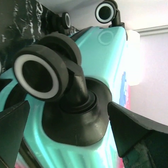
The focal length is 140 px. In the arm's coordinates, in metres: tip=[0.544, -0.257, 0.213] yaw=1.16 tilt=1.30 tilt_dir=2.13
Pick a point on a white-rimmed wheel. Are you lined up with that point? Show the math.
White-rimmed wheel: pixel (42, 75)
Spot straight below the gripper: (67, 102)
Gap right in the image ≈ -0.040 m
Gap up in the image ≈ 0.025 m
Image right, in the arm's axes = (cos(yaw), sin(yaw)) = (cos(1.16), sin(1.16)) = (0.399, 0.917)
Image up, in the arm's axes = (-sin(yaw), cos(yaw)) = (-0.917, 0.399)
Move = gap right · image right + gap up · image up = -0.040 · (0.399, 0.917) + 0.025 · (-0.917, 0.399) = (-0.039, -0.027) m
New position = tip + move = (0.544, -0.257) + (-0.039, -0.027) = (0.505, -0.284) m
Length of the move = √((-0.039)² + (-0.027)²) = 0.047 m
Lined up (within 0.02 m)? 0.047 ≥ 0.02, so no
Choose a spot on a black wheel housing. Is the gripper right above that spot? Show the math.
Black wheel housing: pixel (79, 115)
Spot straight below the gripper: (67, 102)
Gap right in the image ≈ -0.004 m
Gap up in the image ≈ -0.013 m
Image right, in the arm's axes = (cos(yaw), sin(yaw)) = (cos(1.16), sin(1.16)) = (0.399, 0.917)
Image up, in the arm's axes = (-sin(yaw), cos(yaw)) = (-0.917, 0.399)
Move = gap right · image right + gap up · image up = -0.004 · (0.399, 0.917) + (-0.013) · (-0.917, 0.399) = (0.010, -0.009) m
New position = tip + move = (0.544, -0.257) + (0.010, -0.009) = (0.554, -0.266) m
Length of the move = √(0.010² + (-0.009)²) = 0.013 m
Lined up (within 0.02 m)? 0.013 < 0.02, so yes
